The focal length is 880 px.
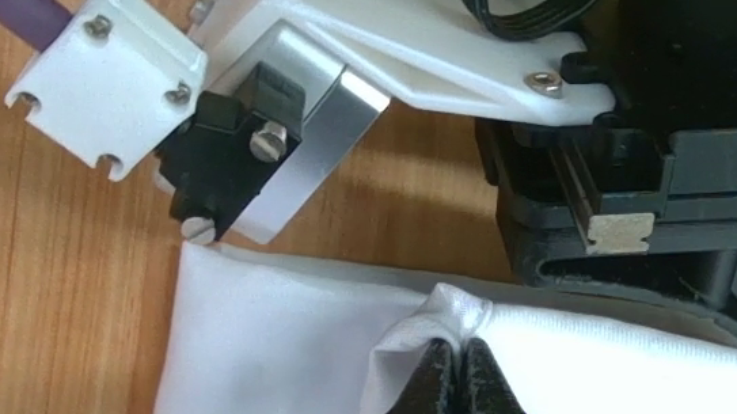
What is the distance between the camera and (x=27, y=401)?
0.590ft

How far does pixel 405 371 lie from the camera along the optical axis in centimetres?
16.9

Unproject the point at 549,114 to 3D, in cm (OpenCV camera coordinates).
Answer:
(2.7, -1.4, 13.1)

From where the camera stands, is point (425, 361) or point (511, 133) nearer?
point (425, 361)

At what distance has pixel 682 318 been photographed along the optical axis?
7.19 inches

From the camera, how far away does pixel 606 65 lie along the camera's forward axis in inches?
5.32

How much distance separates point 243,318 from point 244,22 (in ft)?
0.228

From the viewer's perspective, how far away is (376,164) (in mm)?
196

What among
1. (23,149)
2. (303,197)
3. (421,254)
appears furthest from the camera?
(421,254)

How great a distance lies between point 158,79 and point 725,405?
0.132 metres

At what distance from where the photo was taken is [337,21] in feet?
0.429

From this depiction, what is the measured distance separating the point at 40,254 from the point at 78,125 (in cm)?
6.4

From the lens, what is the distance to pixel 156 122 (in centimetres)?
12.4

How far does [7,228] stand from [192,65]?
74mm

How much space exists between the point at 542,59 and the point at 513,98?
0.013 meters

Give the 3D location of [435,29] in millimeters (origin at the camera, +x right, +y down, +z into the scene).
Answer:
(11, -27, 138)

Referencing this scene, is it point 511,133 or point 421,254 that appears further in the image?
point 421,254

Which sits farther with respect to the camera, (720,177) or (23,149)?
(23,149)

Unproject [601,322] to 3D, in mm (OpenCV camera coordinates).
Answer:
(48, 24, 176)

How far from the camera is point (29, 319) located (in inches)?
7.05

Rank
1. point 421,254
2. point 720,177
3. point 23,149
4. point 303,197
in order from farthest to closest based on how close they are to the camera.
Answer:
point 421,254 → point 23,149 → point 303,197 → point 720,177

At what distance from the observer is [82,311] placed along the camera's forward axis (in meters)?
0.182
